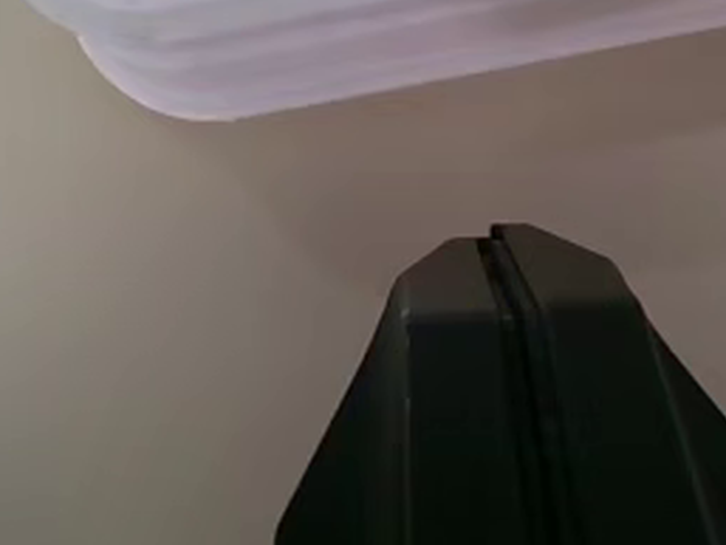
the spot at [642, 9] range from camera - 0.108 meters
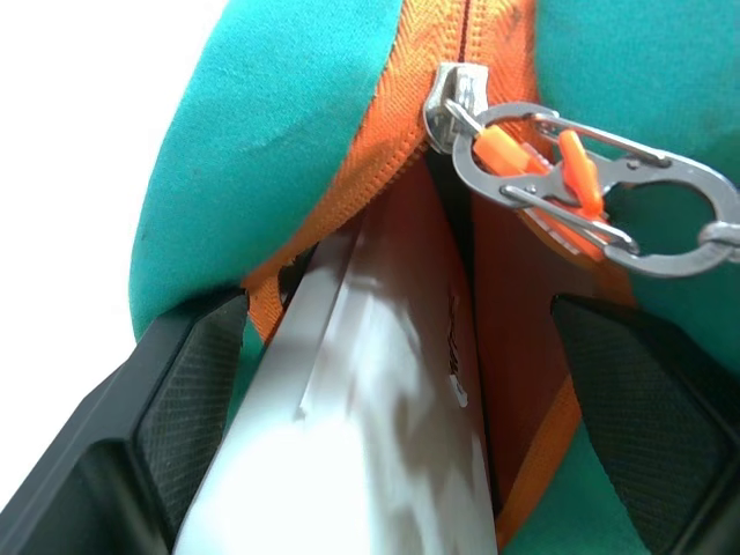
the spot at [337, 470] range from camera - 0.076 meters
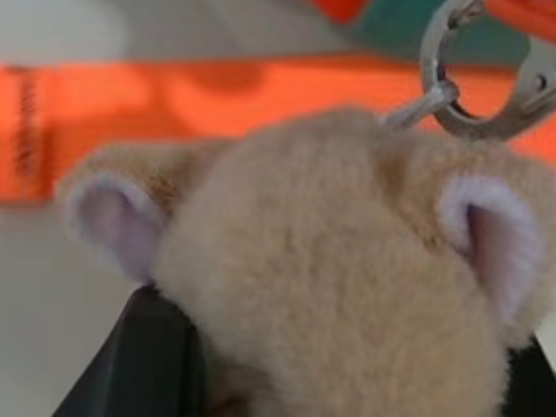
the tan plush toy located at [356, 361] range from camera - 0.064 meters
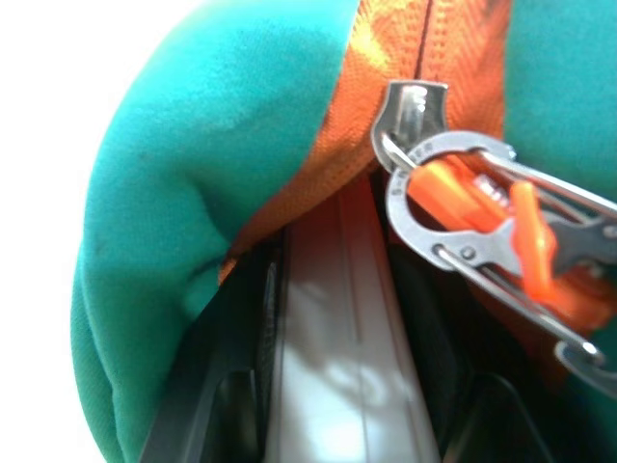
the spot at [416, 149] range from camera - 0.062 meters
